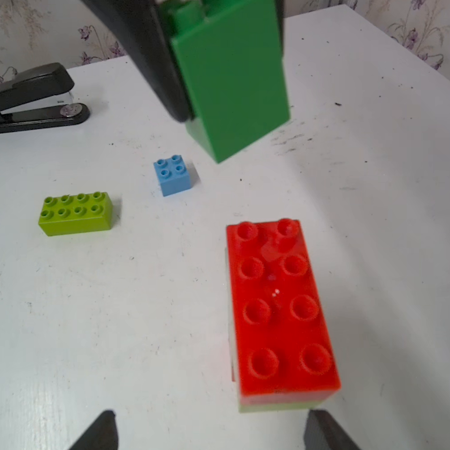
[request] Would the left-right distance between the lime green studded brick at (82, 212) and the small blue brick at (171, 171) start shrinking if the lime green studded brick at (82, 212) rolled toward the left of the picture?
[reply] No.
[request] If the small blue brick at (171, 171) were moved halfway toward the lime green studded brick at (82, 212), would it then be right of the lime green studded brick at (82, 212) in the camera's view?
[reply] Yes.
